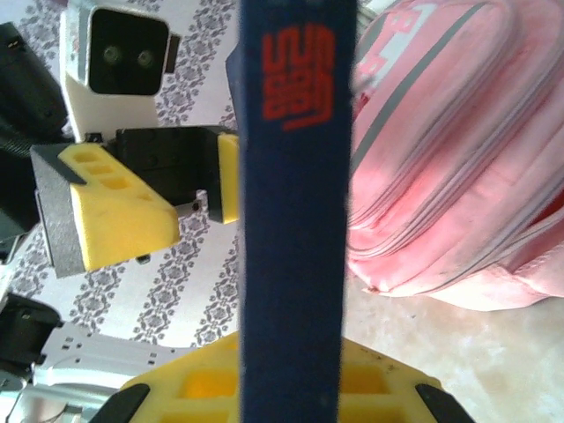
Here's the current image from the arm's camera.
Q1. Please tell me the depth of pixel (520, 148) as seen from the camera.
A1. Close to 22.2 centimetres.

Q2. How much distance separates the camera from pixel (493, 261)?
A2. About 23.1 centimetres.

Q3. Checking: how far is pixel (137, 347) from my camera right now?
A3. Looks like 47.2 centimetres.

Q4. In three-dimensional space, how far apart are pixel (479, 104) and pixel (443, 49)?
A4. Around 6.7 centimetres, point to point.

